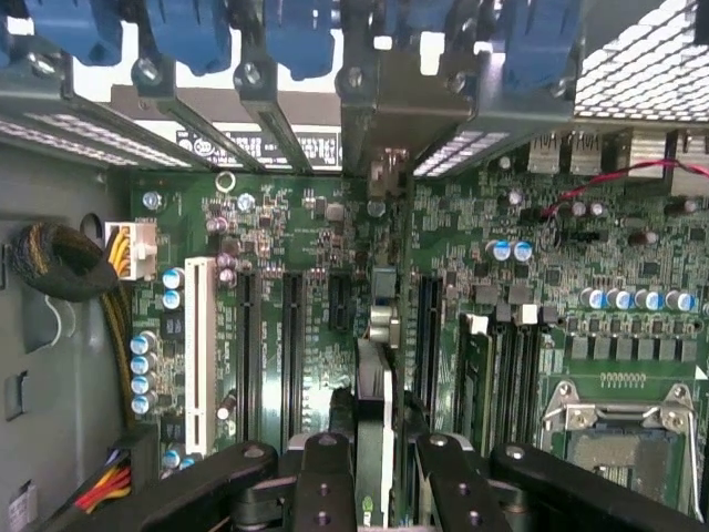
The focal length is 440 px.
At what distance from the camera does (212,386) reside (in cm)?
19.7

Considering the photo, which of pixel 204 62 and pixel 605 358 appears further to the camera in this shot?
pixel 605 358

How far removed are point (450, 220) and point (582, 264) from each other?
2.57 inches

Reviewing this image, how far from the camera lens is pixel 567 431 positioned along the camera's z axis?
8.13 inches

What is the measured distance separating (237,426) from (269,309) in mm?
56

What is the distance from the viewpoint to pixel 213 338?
19.7 centimetres

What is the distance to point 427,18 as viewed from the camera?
3.14 inches

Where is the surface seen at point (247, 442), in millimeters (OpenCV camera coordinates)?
(-25, 41, 103)

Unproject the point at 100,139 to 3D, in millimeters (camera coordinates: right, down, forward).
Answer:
(-75, -39, 128)

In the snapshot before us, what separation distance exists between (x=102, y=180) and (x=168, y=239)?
36mm

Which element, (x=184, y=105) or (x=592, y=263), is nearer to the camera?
(x=184, y=105)

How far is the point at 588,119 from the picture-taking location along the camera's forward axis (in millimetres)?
160

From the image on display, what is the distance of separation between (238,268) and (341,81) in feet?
0.41

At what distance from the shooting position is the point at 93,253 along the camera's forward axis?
16.1 cm

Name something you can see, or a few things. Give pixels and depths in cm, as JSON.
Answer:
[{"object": "blue retaining clips", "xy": [300, 33], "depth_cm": 7.4}, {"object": "memory sockets", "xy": [504, 378], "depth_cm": 20.4}, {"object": "motherboard", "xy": [289, 222], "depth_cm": 19.7}, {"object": "gpu", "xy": [373, 444], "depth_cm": 12.8}]

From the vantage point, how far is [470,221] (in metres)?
0.20

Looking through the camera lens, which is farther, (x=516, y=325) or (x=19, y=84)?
(x=516, y=325)

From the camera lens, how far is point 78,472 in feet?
0.56
